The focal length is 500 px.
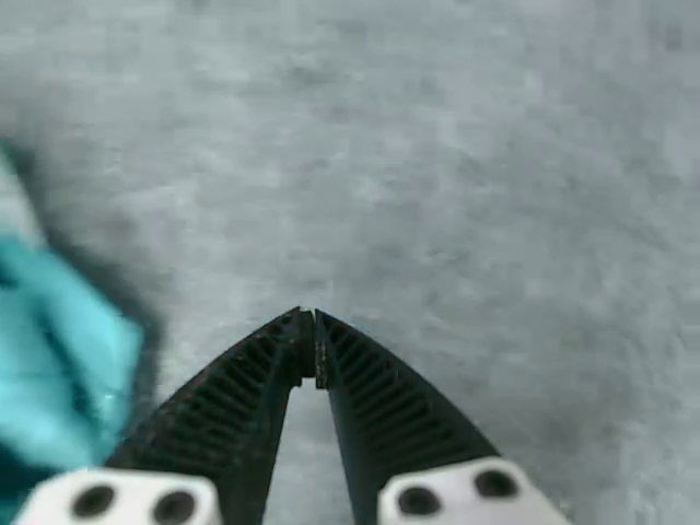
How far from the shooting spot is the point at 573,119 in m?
0.147

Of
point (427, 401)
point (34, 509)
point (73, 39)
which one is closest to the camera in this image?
point (34, 509)

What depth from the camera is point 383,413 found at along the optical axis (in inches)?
3.71

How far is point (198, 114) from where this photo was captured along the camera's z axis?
142mm

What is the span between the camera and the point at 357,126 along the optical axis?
14.5 centimetres

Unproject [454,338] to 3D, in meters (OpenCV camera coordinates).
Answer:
(0.035, 0.026, 0.155)

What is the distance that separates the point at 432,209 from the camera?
0.149 metres

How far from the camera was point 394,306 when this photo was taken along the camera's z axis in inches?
6.02

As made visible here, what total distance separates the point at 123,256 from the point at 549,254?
0.422 feet

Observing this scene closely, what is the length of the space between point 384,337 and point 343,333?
3.6cm

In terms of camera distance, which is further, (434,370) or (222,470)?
(434,370)

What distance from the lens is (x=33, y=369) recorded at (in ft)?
0.469

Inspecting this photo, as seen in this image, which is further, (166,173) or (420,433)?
(166,173)

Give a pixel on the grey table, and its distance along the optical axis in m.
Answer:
[492,164], 0.148 m

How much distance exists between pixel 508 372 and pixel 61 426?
5.33 inches

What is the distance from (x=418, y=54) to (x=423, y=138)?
0.024m

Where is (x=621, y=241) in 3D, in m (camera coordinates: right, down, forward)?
(0.085, -0.004, 0.153)

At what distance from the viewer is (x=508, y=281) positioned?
0.502 feet
